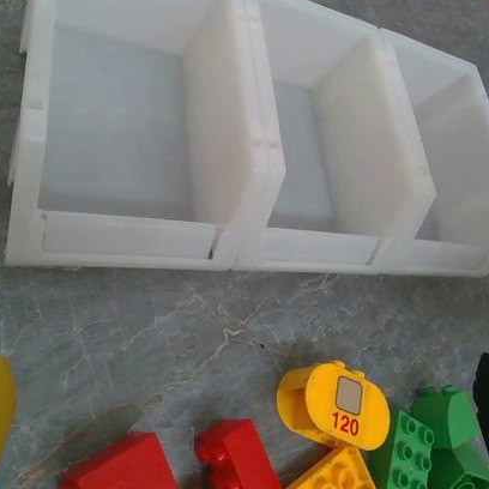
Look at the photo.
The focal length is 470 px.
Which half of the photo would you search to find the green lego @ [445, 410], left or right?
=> Right
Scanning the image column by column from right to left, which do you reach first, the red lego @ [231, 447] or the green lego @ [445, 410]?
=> The green lego
